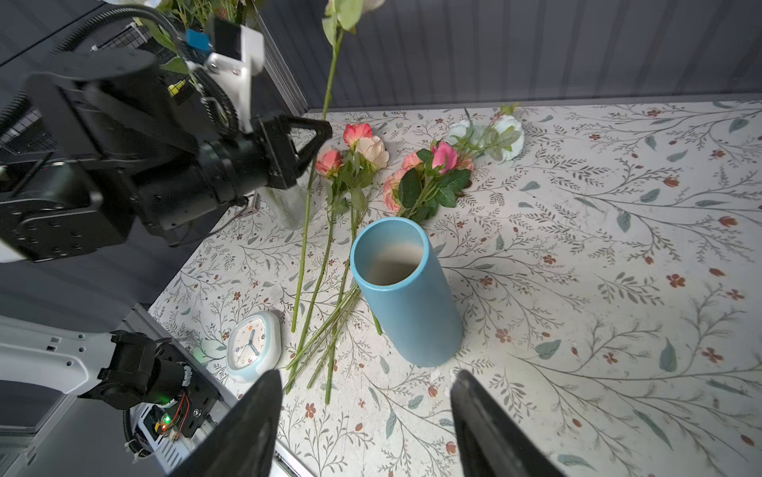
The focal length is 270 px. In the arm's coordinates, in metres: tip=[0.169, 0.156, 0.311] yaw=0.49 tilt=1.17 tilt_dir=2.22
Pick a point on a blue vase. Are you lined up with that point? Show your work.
Blue vase: at (406, 307)
Spot straight below the gripper: (453, 438)
Error right in the image ≈ -0.006 m
Error up in the image ≈ 0.077 m
Image right, in the arm's axes = (cos(yaw), sin(yaw)) = (cos(0.49), sin(0.49)) = (0.882, 0.471)
Image up, in the arm's axes = (-sin(yaw), cos(yaw)) = (-0.471, 0.882)
Move = error right × image right + error up × image up = -0.006 × (0.882, 0.471) + 0.077 × (-0.471, 0.882) = (-0.042, 0.065) m
Target = tip + move = (0.169, 0.156) + (-0.042, 0.065) = (0.127, 0.221) m
Distance to move = √((-0.042)² + 0.065²) = 0.077 m
Lined up (within 0.02 m)? 0.077 ≥ 0.02, so no
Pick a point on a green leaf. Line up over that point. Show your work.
Green leaf: at (644, 416)
Spot straight below the gripper: (453, 438)
Error right in the image ≈ 0.192 m
Error up in the image ≈ 0.012 m
Image right, in the arm's axes = (cos(yaw), sin(yaw)) = (cos(0.49), sin(0.49)) = (0.882, 0.471)
Image up, in the arm's axes = (-sin(yaw), cos(yaw)) = (-0.471, 0.882)
Move = error right × image right + error up × image up = 0.192 × (0.882, 0.471) + 0.012 × (-0.471, 0.882) = (0.164, 0.101) m
Target = tip + move = (0.169, 0.156) + (0.164, 0.101) = (0.333, 0.257) m
Distance to move = √(0.164² + 0.101²) = 0.193 m
Lined up before the move (within 0.02 m)? 0.193 ≥ 0.02, so no
